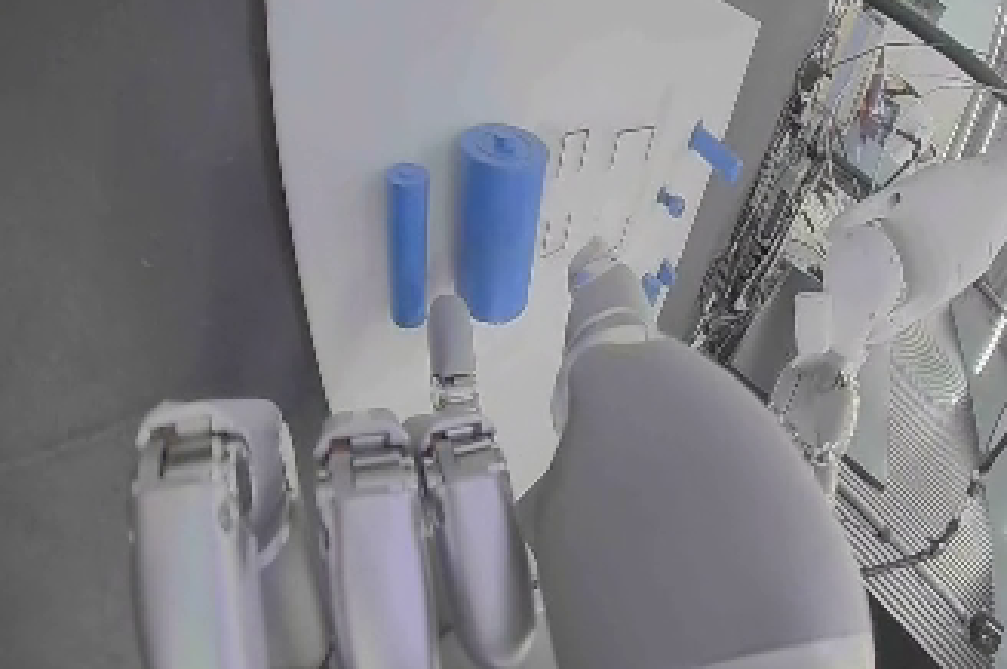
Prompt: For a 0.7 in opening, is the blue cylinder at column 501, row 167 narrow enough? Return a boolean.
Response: false

